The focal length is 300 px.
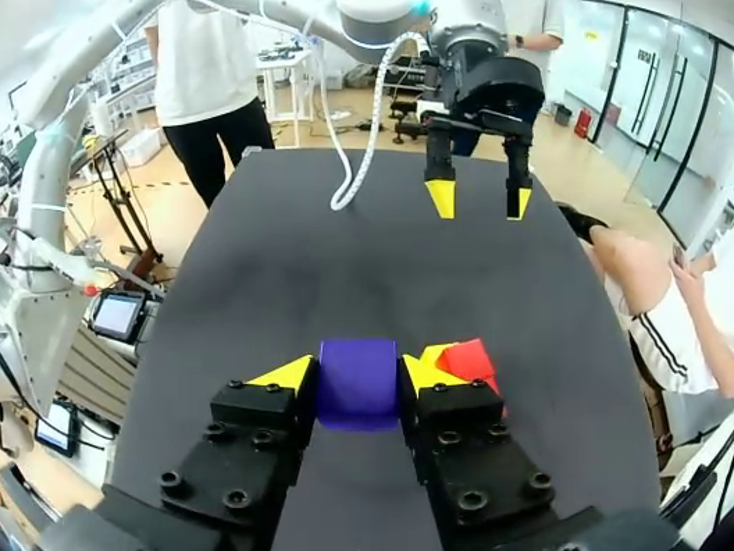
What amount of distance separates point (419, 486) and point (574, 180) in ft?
9.669

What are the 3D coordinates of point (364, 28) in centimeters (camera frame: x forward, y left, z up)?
(27.0, 0.3, 30.5)

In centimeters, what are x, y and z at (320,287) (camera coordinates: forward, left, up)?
(36.8, 5.9, -1.5)

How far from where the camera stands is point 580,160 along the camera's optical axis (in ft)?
8.224

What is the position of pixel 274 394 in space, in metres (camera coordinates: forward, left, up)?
(0.078, 0.027, -0.035)

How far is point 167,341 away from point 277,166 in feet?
1.319

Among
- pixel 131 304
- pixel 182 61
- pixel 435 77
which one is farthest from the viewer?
pixel 435 77

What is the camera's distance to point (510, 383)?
0.947 feet

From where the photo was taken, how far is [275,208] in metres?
0.465

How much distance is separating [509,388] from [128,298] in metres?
1.110

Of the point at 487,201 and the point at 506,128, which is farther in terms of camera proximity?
the point at 487,201

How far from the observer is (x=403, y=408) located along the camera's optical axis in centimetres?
9.5

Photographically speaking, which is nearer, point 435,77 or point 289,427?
point 289,427

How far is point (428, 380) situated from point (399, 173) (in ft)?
1.687

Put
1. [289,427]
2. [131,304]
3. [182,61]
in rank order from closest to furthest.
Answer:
[289,427] < [182,61] < [131,304]

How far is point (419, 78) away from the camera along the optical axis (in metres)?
2.871

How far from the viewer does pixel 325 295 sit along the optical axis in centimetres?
36.0

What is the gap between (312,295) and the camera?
0.360 metres

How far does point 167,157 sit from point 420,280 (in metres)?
2.851

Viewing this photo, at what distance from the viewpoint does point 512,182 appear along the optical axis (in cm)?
28.6

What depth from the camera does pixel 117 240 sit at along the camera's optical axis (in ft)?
4.793

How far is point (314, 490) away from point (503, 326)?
28.4 centimetres

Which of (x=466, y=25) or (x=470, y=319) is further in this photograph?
(x=470, y=319)
